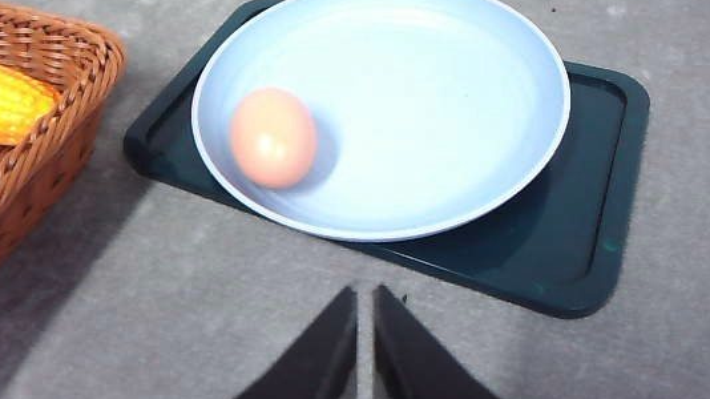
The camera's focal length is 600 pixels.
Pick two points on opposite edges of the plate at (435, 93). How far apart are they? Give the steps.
True span ≈ 19.2 cm
Edge pixels: (192, 110), (568, 110)
Span in pixels = 568 - 192 = 376 px
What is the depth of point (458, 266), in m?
0.277
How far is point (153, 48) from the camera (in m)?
0.401
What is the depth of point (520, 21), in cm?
34.4
